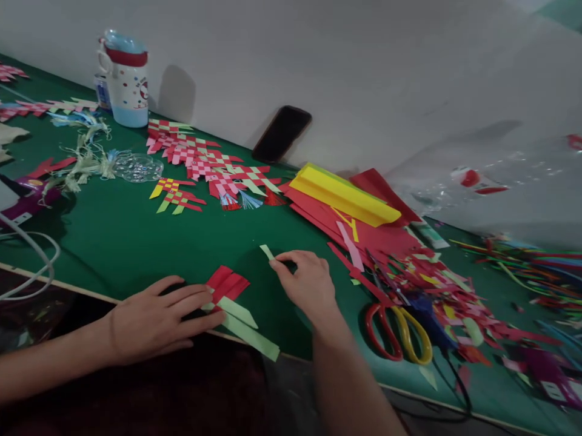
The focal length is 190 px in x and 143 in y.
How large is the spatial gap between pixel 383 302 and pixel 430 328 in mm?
94

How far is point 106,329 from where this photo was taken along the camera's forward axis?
0.15 metres

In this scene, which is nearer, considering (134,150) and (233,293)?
(233,293)

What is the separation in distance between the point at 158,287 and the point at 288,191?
1.312 ft

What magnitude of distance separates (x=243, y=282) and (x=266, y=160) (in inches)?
16.81

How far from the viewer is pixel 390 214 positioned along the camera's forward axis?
1.899ft

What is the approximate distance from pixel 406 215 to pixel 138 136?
0.73 m

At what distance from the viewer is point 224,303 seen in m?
0.27

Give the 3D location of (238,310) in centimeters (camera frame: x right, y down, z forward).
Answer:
(-7.3, 17.6, 26.9)

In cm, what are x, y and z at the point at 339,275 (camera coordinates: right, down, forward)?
(8.6, 14.9, 44.2)

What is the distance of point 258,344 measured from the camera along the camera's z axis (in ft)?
0.87

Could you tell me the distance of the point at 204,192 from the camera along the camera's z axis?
1.213 feet

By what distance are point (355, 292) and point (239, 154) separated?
49.6 centimetres

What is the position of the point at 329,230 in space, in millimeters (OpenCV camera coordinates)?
(79, 38, 502)

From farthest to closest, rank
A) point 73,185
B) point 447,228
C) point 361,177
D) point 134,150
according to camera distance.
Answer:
point 447,228
point 361,177
point 134,150
point 73,185

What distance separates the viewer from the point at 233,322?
0.853 ft

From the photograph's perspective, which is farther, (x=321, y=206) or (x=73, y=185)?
(x=321, y=206)

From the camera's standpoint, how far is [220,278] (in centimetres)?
28.0

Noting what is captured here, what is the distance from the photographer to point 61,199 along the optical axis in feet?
0.65

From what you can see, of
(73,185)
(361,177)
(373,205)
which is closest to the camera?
(73,185)

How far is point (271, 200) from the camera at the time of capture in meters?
0.46

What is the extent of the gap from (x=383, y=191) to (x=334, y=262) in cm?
29.7
